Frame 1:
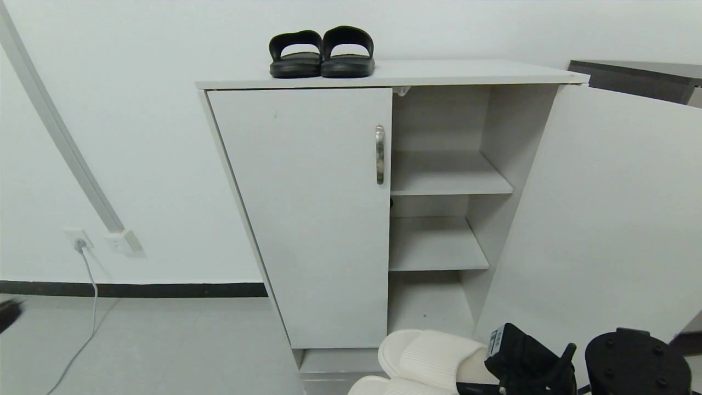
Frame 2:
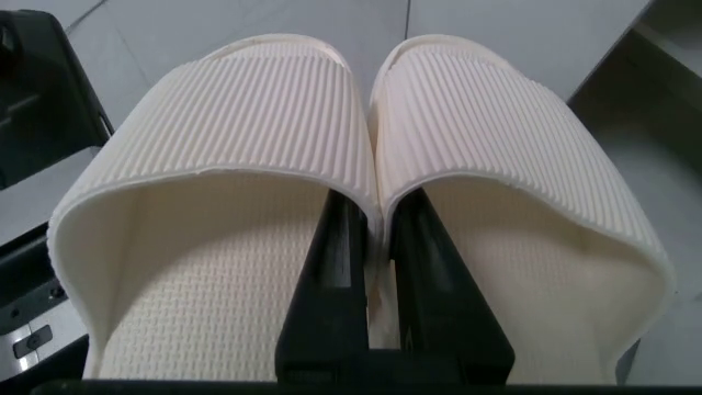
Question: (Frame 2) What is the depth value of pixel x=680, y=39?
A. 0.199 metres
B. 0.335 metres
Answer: B

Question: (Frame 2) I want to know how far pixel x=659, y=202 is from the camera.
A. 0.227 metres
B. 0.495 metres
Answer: B

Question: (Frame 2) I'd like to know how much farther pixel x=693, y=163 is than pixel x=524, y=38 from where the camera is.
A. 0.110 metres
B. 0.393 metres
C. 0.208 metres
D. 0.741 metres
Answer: A

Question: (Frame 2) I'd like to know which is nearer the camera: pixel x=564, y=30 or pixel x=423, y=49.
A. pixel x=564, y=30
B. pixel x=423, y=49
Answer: B

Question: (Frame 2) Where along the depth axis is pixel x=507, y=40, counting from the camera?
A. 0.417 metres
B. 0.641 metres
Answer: A

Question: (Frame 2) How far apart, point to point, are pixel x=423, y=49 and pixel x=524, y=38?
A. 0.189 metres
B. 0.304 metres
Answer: B

